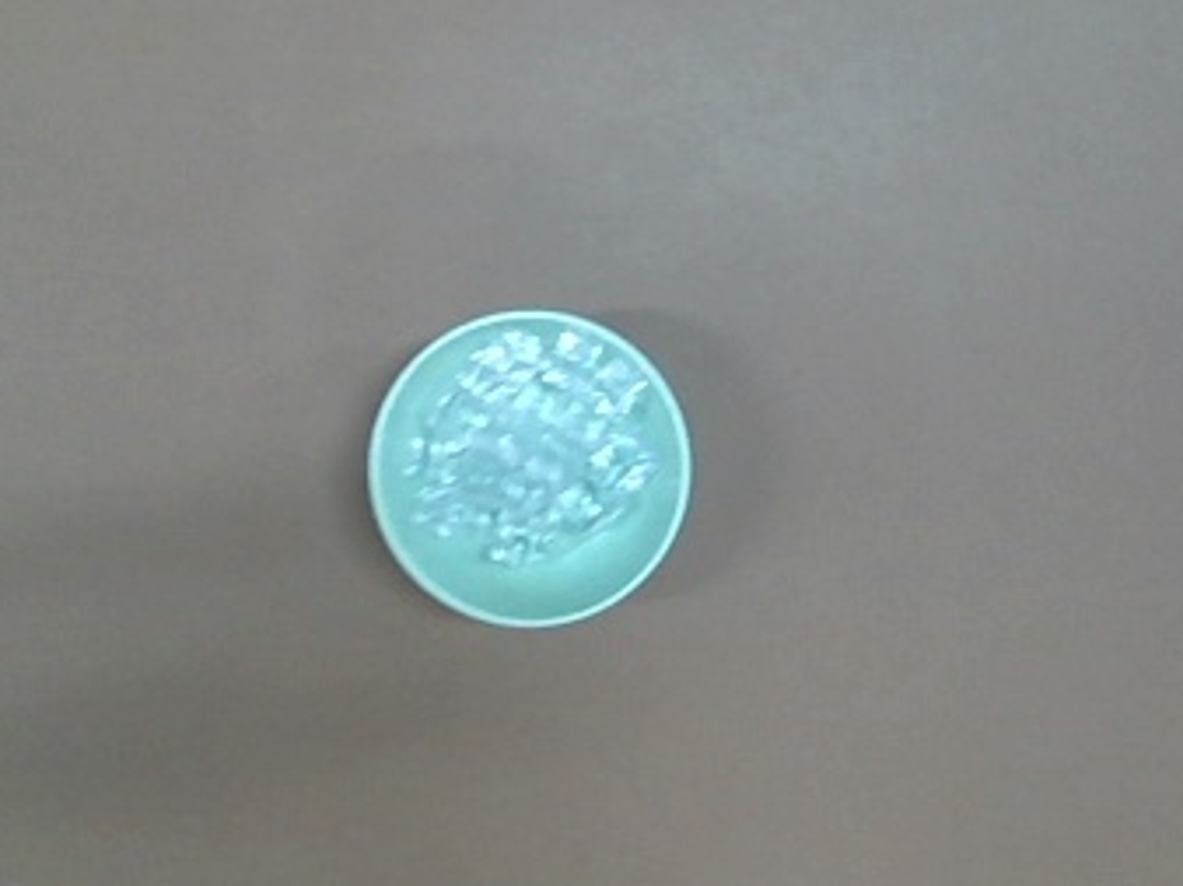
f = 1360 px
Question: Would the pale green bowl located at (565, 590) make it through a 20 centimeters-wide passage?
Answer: yep

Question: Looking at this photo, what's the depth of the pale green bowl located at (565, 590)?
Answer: 59.7 centimeters

